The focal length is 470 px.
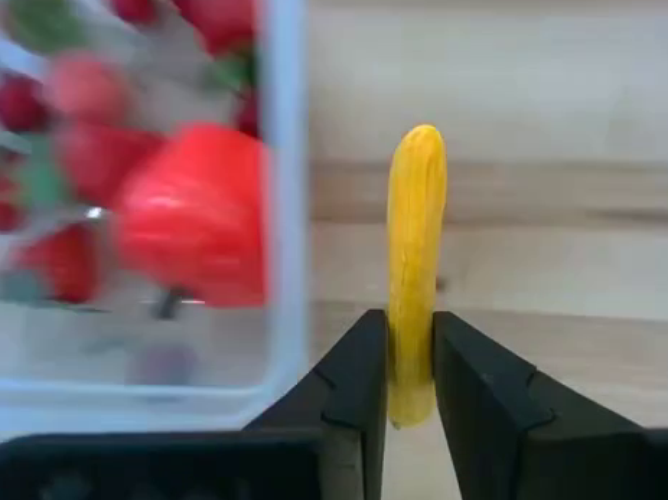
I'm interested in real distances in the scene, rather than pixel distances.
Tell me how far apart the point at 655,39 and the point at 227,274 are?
0.170 m

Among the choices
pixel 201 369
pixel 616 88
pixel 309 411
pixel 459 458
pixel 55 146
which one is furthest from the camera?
pixel 201 369

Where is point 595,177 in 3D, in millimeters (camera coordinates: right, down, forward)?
(98, -27, 168)

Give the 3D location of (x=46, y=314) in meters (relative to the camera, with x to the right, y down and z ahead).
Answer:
(-0.126, 0.029, 0.218)

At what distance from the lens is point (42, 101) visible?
0.188 m

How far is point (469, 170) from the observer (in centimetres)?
17.6

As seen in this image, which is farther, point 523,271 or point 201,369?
point 201,369

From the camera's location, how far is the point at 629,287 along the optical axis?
0.171m

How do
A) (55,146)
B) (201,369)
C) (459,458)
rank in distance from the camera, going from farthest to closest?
1. (201,369)
2. (55,146)
3. (459,458)

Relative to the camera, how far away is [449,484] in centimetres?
19.5

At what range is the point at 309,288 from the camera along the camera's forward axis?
0.640ft

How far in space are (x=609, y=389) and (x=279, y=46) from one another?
18.3 centimetres

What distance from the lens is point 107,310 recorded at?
210mm

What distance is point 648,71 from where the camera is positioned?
0.160 m

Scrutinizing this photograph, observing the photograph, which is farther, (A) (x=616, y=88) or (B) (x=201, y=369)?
(B) (x=201, y=369)

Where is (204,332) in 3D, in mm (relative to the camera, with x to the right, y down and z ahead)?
(-54, 35, 203)

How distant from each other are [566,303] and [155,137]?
16.9cm

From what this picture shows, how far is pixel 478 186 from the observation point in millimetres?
177

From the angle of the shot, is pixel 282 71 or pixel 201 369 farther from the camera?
pixel 201 369

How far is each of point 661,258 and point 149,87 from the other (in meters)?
0.210

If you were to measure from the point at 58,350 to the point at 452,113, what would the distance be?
0.198m

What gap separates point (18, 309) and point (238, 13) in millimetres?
163

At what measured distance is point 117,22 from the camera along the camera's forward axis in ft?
0.629
